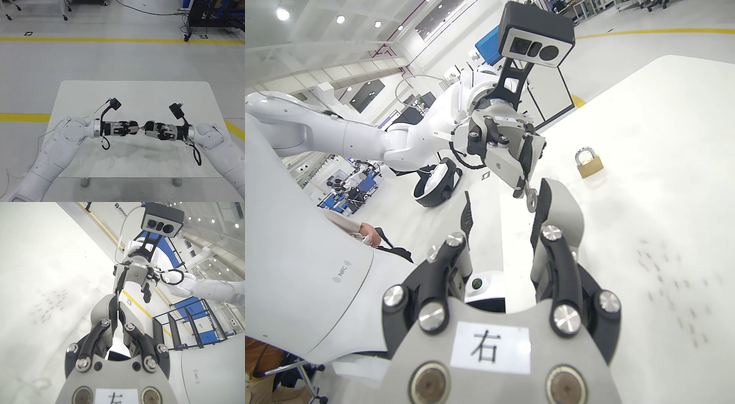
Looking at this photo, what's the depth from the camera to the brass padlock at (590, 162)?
0.355 m
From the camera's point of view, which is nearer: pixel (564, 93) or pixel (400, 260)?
pixel (400, 260)
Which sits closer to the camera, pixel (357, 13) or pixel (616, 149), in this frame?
pixel (616, 149)
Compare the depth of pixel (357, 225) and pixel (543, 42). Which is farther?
pixel (357, 225)
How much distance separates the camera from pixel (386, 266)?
0.376 m
